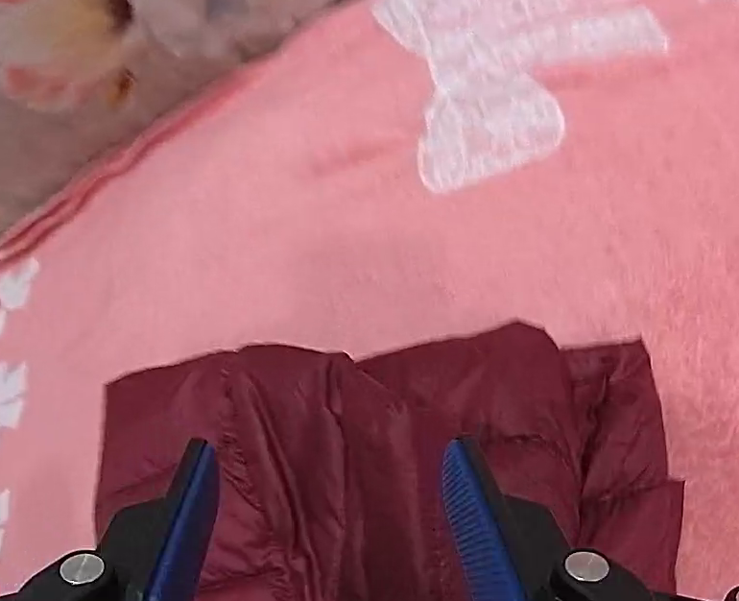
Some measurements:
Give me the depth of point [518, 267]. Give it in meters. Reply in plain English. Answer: The depth is 0.334m.
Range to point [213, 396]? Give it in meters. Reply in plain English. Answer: Maybe 0.241m.
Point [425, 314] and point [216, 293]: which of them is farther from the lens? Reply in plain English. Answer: Point [216, 293], by depth.
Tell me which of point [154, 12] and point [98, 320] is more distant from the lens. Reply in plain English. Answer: That would be point [98, 320].
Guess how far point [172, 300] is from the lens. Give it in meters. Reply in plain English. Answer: Looks like 0.483m.
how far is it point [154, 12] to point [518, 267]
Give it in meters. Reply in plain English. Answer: I get 0.379m.
